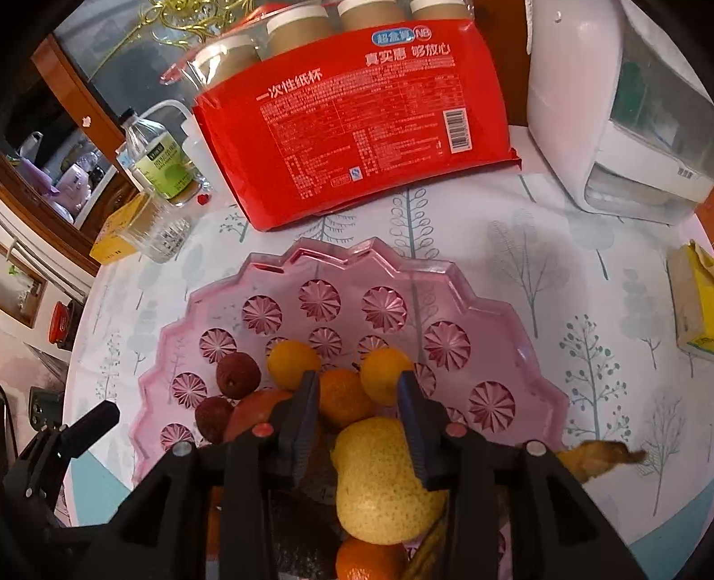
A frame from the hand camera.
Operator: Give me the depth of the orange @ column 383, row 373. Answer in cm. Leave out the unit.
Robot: 13.6
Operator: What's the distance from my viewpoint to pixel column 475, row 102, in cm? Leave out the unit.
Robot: 18.6
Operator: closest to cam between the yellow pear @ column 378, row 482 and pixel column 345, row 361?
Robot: yellow pear @ column 378, row 482
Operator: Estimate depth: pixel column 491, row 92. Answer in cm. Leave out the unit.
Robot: 18.1
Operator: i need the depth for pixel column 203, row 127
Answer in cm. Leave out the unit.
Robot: 18.7
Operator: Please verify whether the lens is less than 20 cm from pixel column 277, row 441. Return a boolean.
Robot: true
